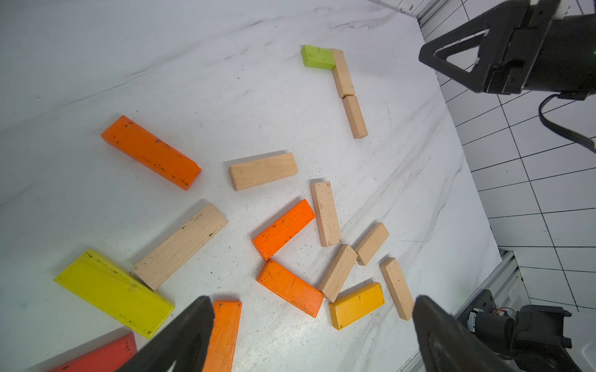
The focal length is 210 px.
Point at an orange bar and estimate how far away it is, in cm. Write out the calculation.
Pixel: (284, 229)
Opposite edges: (258, 251), (311, 209)
Span in pixels = √((311 - 258)² + (251 - 209)²) = 68 px
Physical span ≈ 8.9 cm
Distance from the camera = focal length × physical span / span in pixels = 210 × 8.9 / 68 = 27.5 cm
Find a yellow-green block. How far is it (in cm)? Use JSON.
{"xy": [317, 57], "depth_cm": 36.6}
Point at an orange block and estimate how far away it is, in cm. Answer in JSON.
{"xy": [127, 136], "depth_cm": 21.3}
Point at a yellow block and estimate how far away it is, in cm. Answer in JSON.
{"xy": [94, 278], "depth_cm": 18.0}
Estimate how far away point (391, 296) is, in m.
0.350
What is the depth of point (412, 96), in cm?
51.8
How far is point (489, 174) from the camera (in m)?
0.604
